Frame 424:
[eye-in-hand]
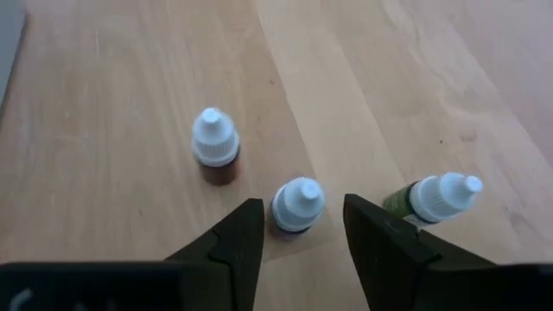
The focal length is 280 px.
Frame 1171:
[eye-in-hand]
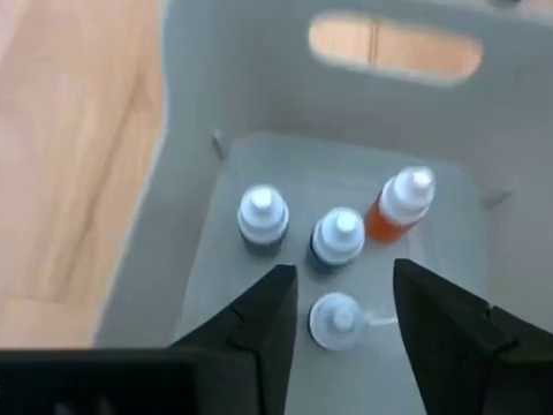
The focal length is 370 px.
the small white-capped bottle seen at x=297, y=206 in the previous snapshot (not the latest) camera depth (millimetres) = 99
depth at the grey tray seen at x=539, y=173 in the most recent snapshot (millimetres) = 126
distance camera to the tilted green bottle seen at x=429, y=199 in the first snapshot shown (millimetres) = 105
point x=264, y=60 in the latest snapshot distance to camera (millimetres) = 137
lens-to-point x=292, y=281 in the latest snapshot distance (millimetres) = 87
